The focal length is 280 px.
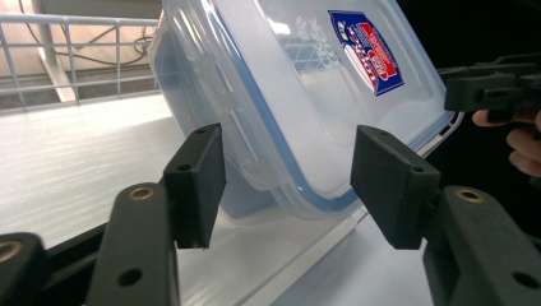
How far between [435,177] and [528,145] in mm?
224

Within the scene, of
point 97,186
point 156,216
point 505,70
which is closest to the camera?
point 156,216

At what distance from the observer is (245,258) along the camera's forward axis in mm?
335

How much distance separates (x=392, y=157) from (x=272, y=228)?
1.026 feet

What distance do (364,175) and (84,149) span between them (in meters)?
0.144

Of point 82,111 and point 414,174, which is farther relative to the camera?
point 82,111

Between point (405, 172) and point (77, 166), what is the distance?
0.151 metres

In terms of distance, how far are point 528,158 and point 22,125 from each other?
361 millimetres

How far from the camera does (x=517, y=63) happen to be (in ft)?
0.773

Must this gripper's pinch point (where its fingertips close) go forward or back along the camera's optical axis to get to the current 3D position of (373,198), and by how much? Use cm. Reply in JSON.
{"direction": "back", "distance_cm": 2.0}

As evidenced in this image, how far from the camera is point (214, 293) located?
11.67 inches

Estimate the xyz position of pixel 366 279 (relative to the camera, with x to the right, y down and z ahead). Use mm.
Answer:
(135, 178, 388)

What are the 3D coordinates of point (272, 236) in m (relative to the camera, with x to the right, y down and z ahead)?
(0.002, 0.111, 0.369)

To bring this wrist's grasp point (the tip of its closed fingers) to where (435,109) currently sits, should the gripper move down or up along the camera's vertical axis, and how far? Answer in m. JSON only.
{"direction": "up", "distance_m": 0.037}

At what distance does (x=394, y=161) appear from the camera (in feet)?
0.269

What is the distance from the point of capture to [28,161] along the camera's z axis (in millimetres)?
134

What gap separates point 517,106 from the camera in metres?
0.187

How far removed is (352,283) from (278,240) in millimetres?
119

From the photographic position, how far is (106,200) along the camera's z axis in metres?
0.134

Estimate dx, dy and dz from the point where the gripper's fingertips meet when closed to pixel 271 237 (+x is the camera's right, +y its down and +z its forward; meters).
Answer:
(-0.009, 0.110, 0.255)

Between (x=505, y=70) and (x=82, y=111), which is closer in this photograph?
(x=82, y=111)

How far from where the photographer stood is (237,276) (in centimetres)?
31.7

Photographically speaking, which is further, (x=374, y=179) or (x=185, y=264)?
(x=185, y=264)

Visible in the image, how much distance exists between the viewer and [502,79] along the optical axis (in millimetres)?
183

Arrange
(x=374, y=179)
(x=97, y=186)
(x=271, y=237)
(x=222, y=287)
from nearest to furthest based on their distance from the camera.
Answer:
(x=374, y=179)
(x=97, y=186)
(x=222, y=287)
(x=271, y=237)

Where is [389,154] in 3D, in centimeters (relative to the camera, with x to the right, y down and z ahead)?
(3.6, 0.1, 8.4)

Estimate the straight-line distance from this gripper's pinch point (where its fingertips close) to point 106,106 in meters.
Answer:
0.137
